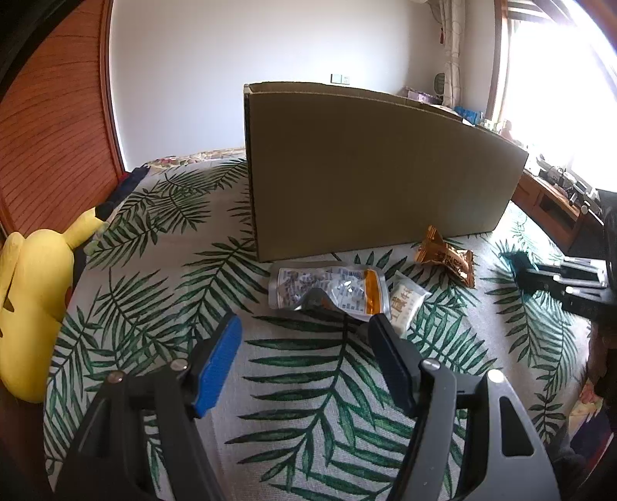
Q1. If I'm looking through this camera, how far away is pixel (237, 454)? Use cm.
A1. Around 8.3 cm.

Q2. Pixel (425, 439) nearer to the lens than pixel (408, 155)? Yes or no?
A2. Yes.

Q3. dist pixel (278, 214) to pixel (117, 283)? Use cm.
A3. Around 15.1 cm.

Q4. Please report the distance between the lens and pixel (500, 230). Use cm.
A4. Around 25.7 cm.

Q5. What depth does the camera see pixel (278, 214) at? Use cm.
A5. Around 15.5 cm.

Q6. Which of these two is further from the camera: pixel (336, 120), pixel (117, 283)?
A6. Pixel (117, 283).

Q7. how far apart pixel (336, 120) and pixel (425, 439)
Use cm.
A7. Around 14.5 cm.

